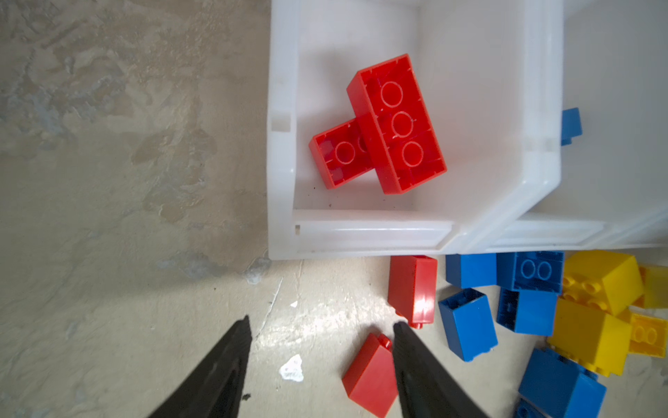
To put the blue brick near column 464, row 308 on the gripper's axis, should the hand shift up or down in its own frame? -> Down.
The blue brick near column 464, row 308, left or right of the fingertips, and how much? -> Right: 4.2 inches.
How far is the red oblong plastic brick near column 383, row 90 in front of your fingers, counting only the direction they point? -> 3.1 inches.
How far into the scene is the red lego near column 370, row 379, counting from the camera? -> 6.2 inches.
